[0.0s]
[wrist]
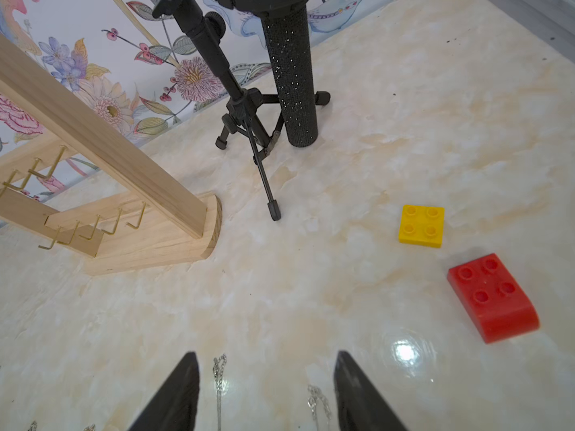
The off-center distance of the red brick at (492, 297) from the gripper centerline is 6.1in to the right.
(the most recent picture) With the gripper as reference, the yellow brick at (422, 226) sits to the right.
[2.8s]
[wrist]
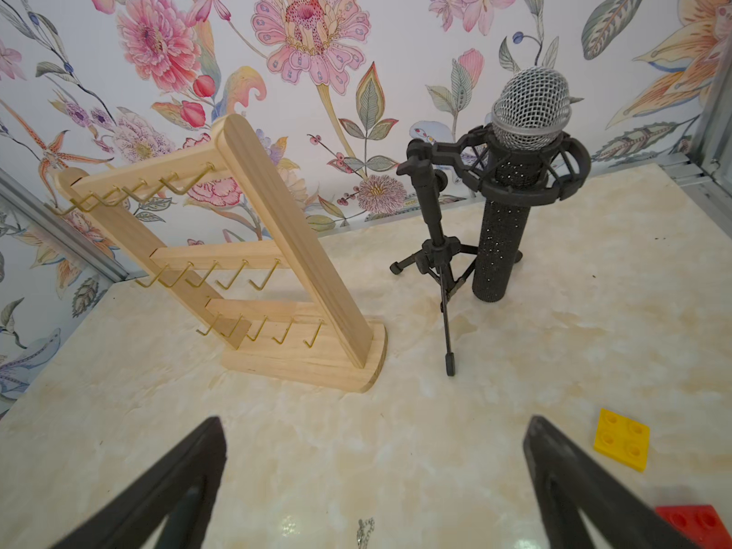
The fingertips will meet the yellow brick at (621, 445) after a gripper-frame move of 7.7in to the right, 5.5in down and 3.8in forward.
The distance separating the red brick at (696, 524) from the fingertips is 10.0in.
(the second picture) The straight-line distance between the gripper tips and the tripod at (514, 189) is 7.6in.
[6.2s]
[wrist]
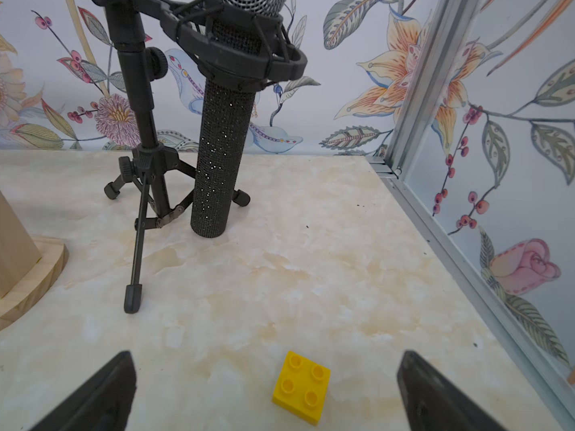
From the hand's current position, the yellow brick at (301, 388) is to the right.
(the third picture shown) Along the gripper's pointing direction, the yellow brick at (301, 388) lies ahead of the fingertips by 2.0in.
